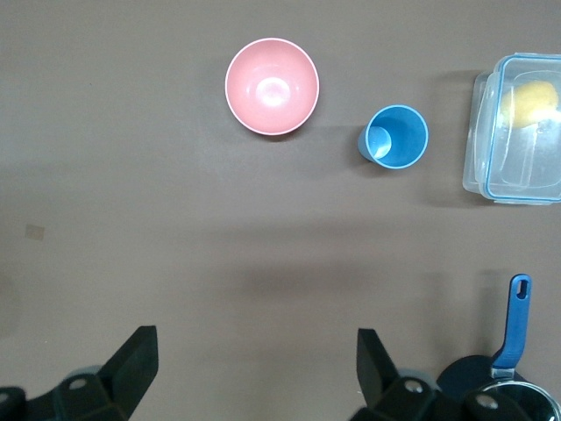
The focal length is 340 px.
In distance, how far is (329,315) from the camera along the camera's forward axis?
1.922 feet

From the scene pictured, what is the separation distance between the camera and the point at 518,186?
531 mm

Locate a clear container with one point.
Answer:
(517,131)

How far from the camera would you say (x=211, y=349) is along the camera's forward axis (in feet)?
1.939

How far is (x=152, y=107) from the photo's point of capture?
0.539 metres

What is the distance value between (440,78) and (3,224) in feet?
2.476

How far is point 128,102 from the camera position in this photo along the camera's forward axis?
537mm

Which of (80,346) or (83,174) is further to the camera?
(80,346)

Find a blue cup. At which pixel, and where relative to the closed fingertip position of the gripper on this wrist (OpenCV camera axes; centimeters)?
(395, 137), offset (18.8, -17.6, 36.6)

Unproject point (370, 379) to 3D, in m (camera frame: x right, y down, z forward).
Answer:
(0.032, 0.062, 0.125)

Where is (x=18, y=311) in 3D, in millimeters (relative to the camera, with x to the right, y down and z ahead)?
(-454, 172, 578)

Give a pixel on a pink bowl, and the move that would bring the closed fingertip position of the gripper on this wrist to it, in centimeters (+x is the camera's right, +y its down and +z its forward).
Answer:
[273,84], offset (-0.4, -25.6, 35.9)

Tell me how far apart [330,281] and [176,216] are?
28.1 centimetres

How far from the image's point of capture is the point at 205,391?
60.1 cm

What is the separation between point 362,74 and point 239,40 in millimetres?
201

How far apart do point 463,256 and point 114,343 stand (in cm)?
62.2

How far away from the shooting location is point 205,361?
59.4 centimetres

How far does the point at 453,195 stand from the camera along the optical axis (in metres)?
0.563

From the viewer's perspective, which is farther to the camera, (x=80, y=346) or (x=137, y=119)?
(x=80, y=346)
